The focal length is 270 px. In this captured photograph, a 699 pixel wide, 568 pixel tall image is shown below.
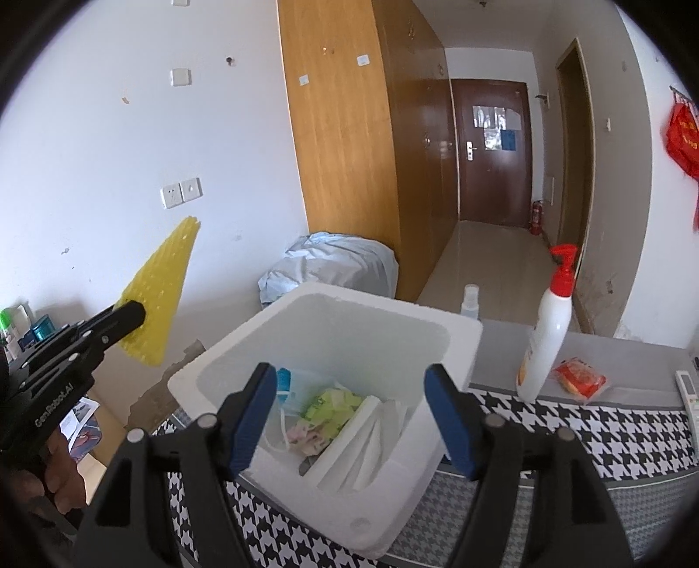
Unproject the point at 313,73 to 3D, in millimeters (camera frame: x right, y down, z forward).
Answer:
(-193, -1202, 1053)

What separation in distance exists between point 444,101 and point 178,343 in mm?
3139

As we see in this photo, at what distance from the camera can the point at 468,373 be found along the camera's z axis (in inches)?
5.81

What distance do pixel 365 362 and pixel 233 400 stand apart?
18.3 cm

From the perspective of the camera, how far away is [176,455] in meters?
0.058

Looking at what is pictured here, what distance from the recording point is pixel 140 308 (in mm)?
141

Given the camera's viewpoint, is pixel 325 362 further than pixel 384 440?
Yes

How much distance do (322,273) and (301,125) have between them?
0.872 metres

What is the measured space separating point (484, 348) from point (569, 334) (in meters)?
0.179

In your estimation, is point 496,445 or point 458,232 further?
point 458,232

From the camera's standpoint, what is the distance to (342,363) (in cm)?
27.3

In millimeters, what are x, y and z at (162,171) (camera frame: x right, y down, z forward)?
(-721, -482, 760)

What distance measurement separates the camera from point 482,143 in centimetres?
276.4

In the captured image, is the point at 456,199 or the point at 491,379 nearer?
the point at 491,379

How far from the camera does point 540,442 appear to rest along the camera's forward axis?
6.0 centimetres

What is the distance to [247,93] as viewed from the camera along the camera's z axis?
3.184 feet

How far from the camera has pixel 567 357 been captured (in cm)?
31.1

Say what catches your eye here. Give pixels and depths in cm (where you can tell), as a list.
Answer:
- white pump bottle [548, 332]: 22.6 cm
- orange packet [579, 378]
- pale blue cloth [332, 262]: 130.8 cm
- green packet [332, 404]: 24.3 cm
- table [612, 441]
- white foam box [323, 315]: 25.8 cm
